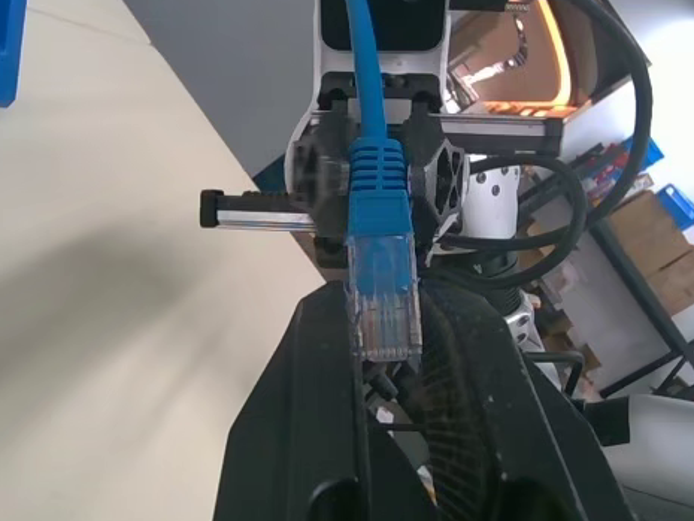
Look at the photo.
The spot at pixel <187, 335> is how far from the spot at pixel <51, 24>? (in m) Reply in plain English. The distance separating the spot at pixel <51, 24> and the spot at pixel <187, 335> is roughly 0.275 m.
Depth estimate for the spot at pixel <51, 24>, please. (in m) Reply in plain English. The spot at pixel <51, 24> appears at a camera distance of 0.443 m.
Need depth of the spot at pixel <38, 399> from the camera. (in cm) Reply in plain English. In camera coordinates, the spot at pixel <38, 399> has a depth of 24.4 cm.
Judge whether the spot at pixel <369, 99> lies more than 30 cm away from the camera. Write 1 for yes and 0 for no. 0
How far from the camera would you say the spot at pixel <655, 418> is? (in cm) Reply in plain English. The spot at pixel <655, 418> sits 32.7 cm from the camera.
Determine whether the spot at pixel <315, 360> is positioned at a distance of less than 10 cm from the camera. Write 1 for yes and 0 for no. 1
